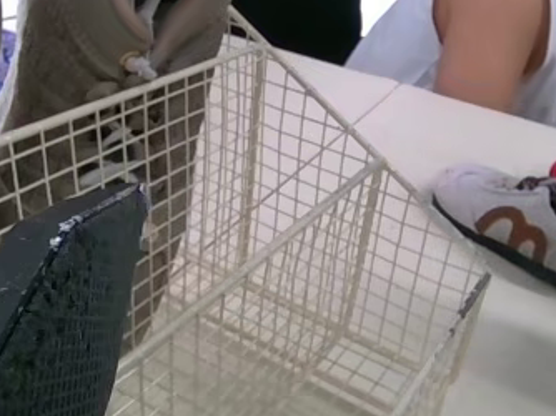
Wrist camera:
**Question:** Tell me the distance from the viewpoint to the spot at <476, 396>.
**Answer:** 385 millimetres.

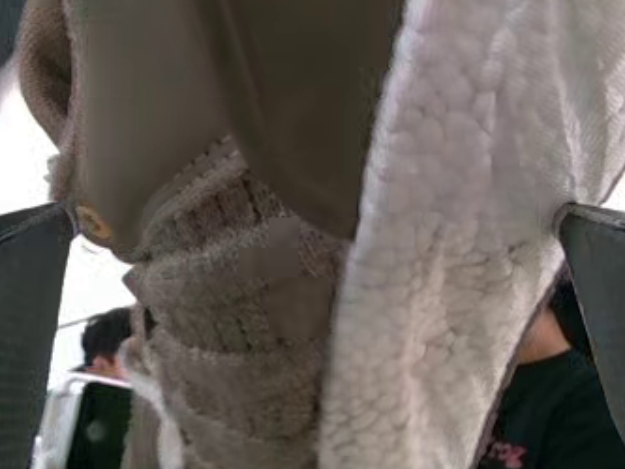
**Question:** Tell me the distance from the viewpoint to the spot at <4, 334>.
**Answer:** 79 millimetres.

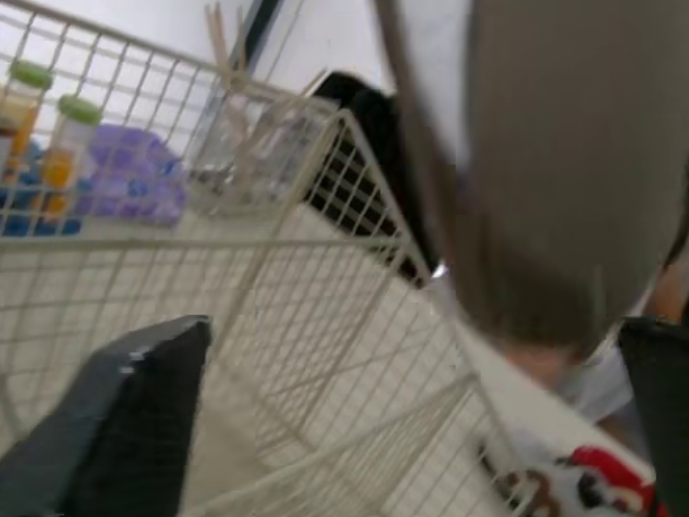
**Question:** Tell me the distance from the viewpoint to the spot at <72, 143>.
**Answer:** 508 millimetres.

